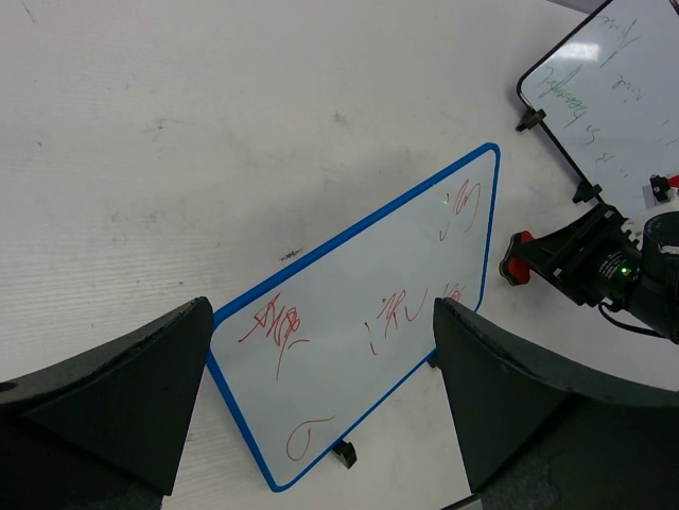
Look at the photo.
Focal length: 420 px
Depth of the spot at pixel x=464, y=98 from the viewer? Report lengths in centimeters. 57 centimeters.
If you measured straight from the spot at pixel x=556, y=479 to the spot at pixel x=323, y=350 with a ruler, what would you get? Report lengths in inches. 10 inches.
